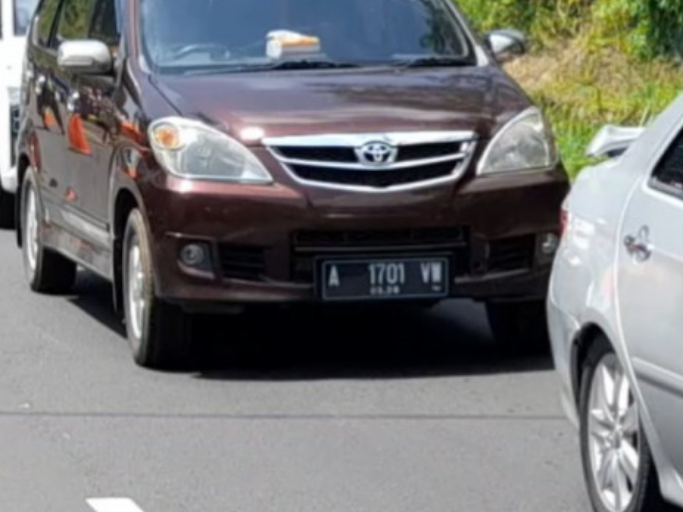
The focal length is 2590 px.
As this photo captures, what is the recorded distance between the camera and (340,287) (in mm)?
10512

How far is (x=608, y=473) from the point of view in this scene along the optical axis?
25.7 ft

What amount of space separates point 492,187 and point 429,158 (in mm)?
286

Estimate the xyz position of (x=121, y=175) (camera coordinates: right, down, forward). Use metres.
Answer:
(-0.94, -0.34, 11.06)

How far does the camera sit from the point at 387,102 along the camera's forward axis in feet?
35.8

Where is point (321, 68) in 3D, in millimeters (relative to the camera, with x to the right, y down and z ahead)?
(-87, -828, 11452)

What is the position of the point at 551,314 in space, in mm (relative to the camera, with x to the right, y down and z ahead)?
(658, 182, 8265)

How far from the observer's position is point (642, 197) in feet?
25.0

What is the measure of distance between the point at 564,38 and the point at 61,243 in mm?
10518

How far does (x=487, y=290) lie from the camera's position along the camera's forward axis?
35.4 feet

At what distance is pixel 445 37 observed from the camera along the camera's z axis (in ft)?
38.9

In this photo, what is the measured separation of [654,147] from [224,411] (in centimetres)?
277

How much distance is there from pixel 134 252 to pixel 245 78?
903 millimetres

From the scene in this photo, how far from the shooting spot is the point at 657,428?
7341 mm

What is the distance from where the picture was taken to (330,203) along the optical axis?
10.5 meters

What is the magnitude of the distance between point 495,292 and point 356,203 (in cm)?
74

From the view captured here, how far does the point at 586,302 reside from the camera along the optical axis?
7.87 m

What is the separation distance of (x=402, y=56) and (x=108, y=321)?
193 cm
